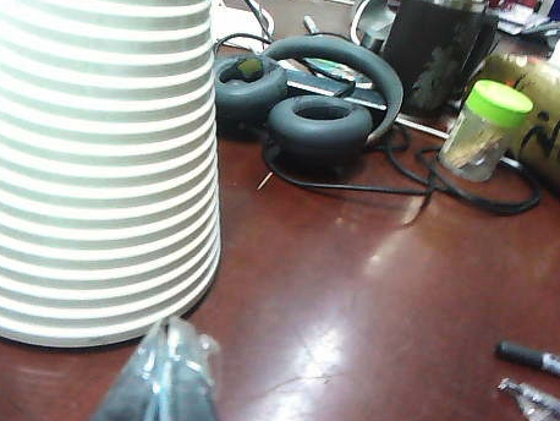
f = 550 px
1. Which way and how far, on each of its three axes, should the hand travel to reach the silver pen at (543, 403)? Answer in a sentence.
Shift 0.178 m right, 0.185 m down and 0.122 m forward.
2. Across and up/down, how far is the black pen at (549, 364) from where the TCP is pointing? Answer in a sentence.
Shift it 0.192 m right and 0.182 m down.
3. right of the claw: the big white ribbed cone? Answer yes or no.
no
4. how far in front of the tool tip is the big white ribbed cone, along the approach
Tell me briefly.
Still 0.146 m.
